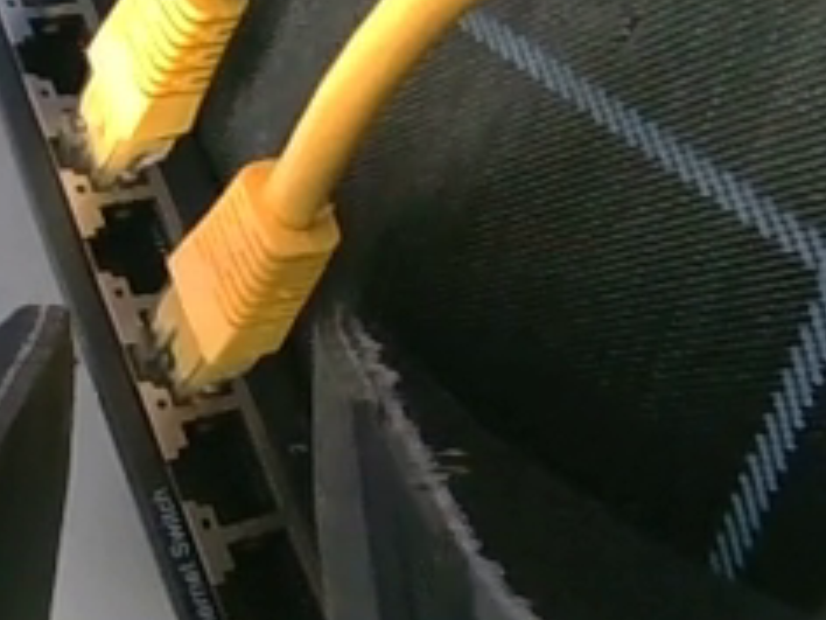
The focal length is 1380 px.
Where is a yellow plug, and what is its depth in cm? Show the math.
Position in the image: (246, 271)
Endpoints: (183, 246), (293, 326)
Span in pixels = √((293 − 183)² + (326 − 246)²) = 136 px
Physical span ≈ 1.4 cm
Distance from the camera = focal length × physical span ÷ span in pixels = 1380 × 1.4 ÷ 136 = 14.2 cm
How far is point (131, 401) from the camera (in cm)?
15.4
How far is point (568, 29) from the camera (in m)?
0.115
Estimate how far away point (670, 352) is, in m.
0.110
